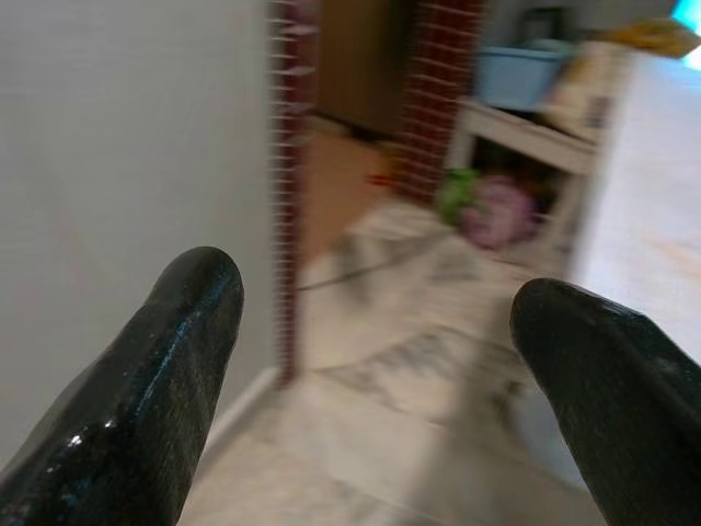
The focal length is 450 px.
What's the depth of the spot at pixel (636, 388) in this frame? -> About 2.6 inches.
How far does the spot at pixel (652, 242) lie from the point of view of this shot? -> About 12.2 inches.
Checking: how far is the spot at pixel (382, 444) from my camera right now? -> About 36.6 inches.
At what distance from the camera does the spot at pixel (608, 281) appear? -> About 10.8 inches.
